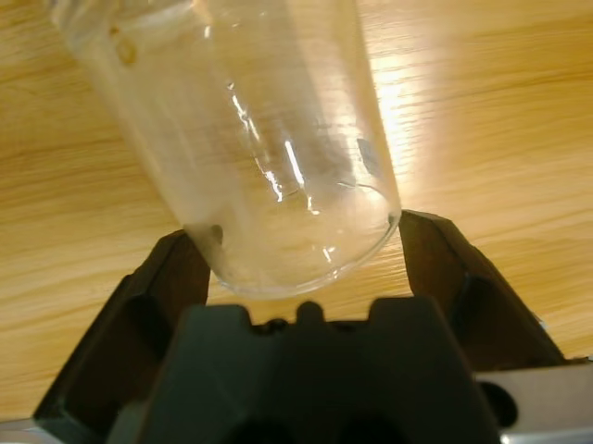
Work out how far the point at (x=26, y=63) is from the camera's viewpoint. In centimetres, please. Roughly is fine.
9 centimetres.
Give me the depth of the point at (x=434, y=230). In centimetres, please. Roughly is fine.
9 centimetres.
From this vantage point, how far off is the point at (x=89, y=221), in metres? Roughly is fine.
0.13 metres.
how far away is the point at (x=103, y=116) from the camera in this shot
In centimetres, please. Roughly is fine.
10 centimetres.
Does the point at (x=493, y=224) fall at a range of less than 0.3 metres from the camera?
Yes.
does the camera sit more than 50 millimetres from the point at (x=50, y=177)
Yes.
